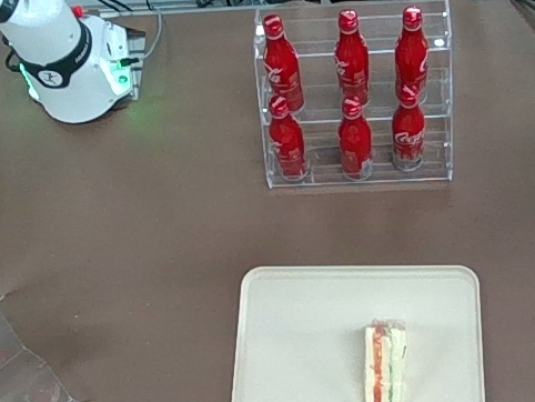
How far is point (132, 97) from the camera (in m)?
1.328
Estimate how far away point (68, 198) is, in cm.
125.1
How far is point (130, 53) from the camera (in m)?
1.337
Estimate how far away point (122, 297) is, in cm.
117.6
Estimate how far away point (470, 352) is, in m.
1.107
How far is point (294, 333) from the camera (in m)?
1.137
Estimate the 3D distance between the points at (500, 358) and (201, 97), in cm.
70.7
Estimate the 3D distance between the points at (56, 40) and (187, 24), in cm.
29.7
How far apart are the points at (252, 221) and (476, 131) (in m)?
0.414
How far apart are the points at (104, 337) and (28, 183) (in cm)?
33.5
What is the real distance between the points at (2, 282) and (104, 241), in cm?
17.4
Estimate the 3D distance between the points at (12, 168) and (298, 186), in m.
0.508
